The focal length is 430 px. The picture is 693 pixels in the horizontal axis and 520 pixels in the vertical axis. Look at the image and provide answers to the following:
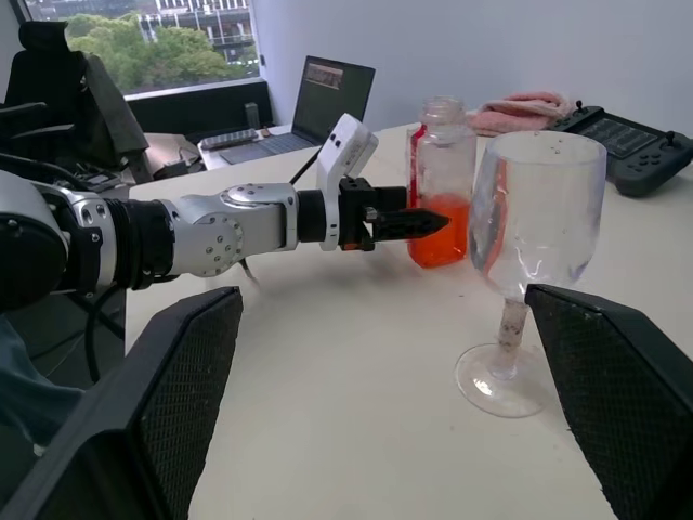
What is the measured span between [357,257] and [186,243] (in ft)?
0.574

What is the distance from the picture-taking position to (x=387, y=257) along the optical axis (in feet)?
1.427

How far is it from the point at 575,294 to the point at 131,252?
29.2 centimetres

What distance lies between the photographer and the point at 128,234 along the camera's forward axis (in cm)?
30.0

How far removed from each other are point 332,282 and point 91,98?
4.906 feet

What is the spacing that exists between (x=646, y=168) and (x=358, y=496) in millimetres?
502

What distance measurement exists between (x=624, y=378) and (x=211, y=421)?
7.4cm

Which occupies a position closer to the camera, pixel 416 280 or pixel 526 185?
pixel 526 185

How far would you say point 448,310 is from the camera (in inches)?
14.34

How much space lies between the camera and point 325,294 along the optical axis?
15.11 inches

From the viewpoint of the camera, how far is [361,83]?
3.228ft

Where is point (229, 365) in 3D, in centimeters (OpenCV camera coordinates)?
(-2.5, 2.3, 9.3)

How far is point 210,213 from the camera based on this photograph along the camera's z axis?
332 millimetres

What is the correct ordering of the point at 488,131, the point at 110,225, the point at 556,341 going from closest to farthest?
the point at 556,341
the point at 110,225
the point at 488,131

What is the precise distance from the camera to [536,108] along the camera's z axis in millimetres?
731

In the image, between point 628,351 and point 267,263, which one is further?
point 267,263

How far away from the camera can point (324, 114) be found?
1.073m

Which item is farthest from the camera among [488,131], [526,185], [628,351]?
[488,131]

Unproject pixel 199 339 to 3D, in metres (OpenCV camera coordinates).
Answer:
(-0.026, 0.014, 0.077)

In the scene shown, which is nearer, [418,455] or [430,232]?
[418,455]

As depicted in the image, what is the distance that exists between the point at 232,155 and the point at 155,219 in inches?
29.47

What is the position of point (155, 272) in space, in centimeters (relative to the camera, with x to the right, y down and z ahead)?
(-14.1, 0.9, 32.2)

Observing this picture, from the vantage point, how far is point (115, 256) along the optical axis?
0.295 metres
